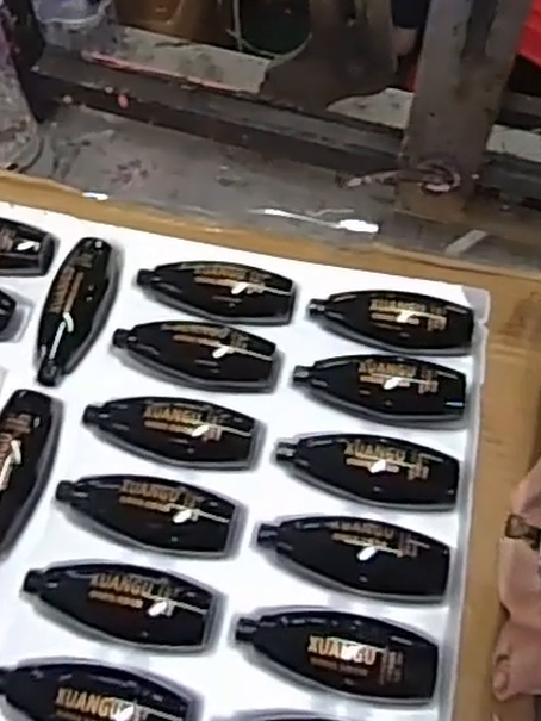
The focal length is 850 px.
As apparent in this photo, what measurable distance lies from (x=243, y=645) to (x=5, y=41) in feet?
1.362

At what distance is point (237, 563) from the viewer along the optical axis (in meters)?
0.479

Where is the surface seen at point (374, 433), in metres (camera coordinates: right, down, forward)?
(0.062, 0.043, 0.513)

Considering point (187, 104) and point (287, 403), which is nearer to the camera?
point (287, 403)

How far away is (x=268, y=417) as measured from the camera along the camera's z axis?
20.33 inches

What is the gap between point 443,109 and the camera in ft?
1.633

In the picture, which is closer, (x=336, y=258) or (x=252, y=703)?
(x=252, y=703)

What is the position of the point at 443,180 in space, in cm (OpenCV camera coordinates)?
(11.2, -11.7, 54.2)

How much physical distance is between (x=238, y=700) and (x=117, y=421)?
0.187m

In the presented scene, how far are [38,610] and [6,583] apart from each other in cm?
2.4

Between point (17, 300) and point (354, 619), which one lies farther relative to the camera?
point (17, 300)

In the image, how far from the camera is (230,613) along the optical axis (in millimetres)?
466

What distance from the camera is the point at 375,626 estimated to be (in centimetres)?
46.3

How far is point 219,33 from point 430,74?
3.795 ft

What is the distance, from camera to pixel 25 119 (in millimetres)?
609

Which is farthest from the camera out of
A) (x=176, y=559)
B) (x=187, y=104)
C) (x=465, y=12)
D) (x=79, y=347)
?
(x=187, y=104)

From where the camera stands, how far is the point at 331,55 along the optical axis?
591 mm

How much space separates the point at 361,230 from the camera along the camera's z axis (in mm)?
614

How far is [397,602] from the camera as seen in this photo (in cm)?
47.0

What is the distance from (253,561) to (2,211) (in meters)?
0.294

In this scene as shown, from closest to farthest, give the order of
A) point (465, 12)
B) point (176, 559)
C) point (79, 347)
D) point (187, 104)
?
1. point (465, 12)
2. point (176, 559)
3. point (79, 347)
4. point (187, 104)

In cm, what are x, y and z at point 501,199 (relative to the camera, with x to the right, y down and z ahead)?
(15.6, -10.9, 56.7)

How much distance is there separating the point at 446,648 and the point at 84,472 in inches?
8.77
